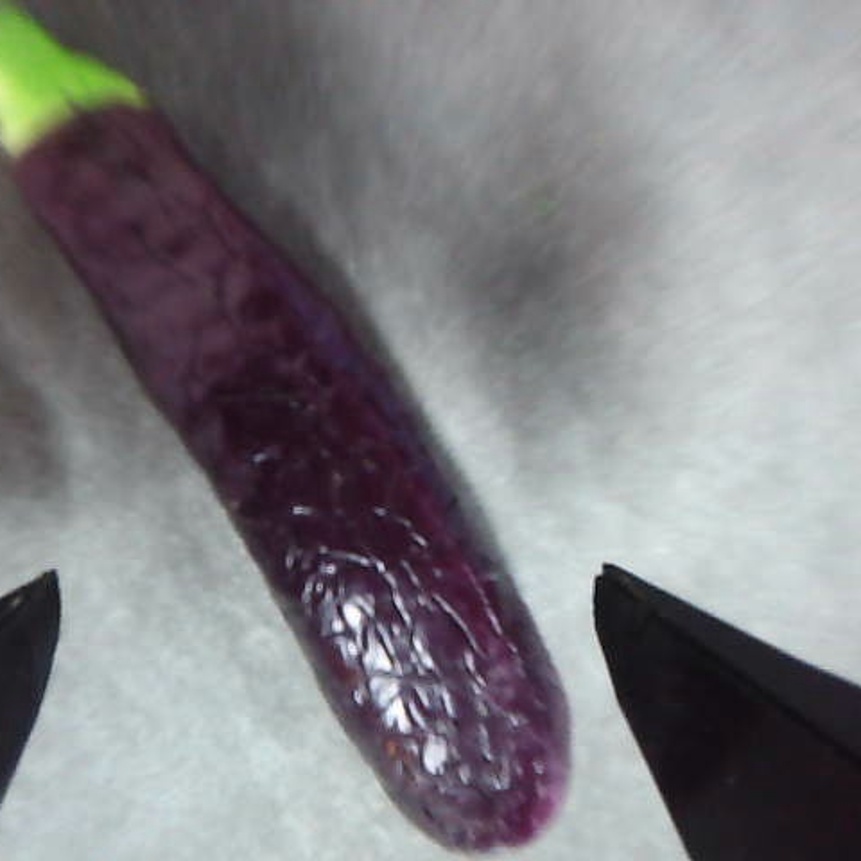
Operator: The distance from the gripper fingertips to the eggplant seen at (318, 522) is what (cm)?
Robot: 1.5 cm
